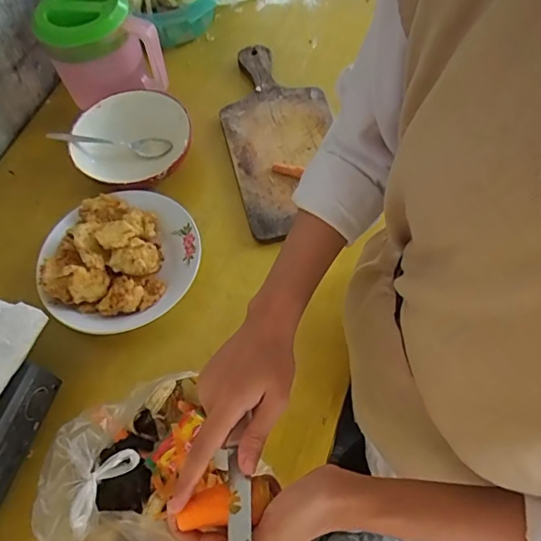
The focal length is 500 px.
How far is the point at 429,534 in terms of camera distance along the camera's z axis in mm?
322

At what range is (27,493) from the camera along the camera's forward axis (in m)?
0.538

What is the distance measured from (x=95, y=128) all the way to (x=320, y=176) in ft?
1.399

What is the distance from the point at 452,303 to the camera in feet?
0.946

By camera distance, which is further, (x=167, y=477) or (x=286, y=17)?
(x=286, y=17)

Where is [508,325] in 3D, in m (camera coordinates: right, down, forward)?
(0.118, 0.027, 0.247)

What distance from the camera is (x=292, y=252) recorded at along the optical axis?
427mm

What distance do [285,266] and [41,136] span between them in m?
0.561

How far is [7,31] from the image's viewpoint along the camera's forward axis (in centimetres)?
73.1

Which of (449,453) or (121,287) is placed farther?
(121,287)

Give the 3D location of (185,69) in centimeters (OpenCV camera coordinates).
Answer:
(-14.2, -33.5, 82.7)

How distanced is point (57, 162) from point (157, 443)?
0.464 meters

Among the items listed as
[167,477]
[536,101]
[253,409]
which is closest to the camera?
[536,101]

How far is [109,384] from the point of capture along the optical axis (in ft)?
1.953

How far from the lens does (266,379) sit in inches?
14.38

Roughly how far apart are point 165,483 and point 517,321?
1.303 ft

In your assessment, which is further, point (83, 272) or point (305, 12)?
point (305, 12)

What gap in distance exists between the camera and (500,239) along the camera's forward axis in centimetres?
24.5

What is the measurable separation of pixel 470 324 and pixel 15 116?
791 mm

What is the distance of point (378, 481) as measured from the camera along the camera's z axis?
0.351 metres

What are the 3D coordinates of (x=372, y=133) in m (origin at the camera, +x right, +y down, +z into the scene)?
(0.083, -0.111, 0.402)

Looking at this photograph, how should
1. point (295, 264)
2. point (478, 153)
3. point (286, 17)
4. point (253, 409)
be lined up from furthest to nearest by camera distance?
point (286, 17) > point (295, 264) > point (253, 409) > point (478, 153)

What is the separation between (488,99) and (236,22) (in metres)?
0.761
